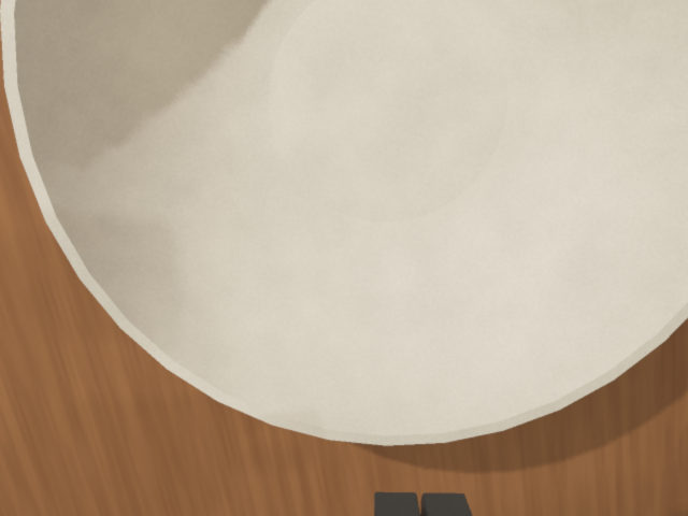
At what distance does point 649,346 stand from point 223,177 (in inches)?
5.12

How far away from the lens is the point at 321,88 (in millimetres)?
160

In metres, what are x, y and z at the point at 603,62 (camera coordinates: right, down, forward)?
(0.075, -0.057, 0.147)

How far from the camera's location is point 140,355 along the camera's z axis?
189 mm

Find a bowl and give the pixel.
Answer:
(367, 196)

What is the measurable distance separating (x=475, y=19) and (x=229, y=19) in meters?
0.075

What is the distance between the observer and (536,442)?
0.196 metres

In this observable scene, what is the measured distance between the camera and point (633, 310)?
0.445 feet

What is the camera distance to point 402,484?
202mm

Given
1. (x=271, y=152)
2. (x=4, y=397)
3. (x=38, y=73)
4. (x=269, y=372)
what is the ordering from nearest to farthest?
(x=38, y=73), (x=269, y=372), (x=271, y=152), (x=4, y=397)

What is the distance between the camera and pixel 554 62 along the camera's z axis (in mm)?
155

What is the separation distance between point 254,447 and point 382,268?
0.090 metres

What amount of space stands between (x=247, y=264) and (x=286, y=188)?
2.9cm

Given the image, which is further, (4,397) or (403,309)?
(4,397)

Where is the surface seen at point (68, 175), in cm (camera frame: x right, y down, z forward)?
(-6.9, -2.1, 12.6)

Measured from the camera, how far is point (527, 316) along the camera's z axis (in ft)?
0.500

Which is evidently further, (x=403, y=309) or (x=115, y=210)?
(x=403, y=309)

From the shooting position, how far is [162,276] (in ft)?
0.465
